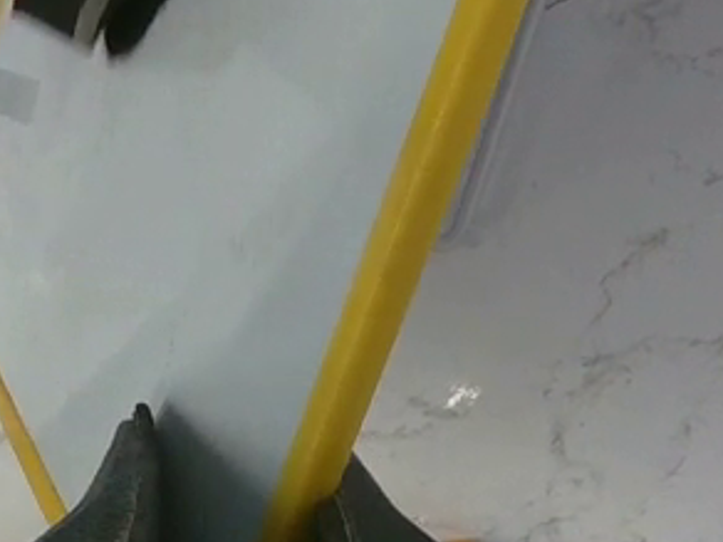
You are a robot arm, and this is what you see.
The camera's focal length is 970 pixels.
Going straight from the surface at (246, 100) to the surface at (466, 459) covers sixteen centimetres.
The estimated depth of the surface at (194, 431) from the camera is fourteen centimetres.
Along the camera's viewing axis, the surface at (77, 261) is nineteen centimetres out.
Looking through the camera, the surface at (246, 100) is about fourteen centimetres away.
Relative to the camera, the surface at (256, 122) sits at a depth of fourteen centimetres.
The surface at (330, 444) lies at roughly twelve centimetres from the camera.
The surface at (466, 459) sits twenty-eight centimetres from the camera.
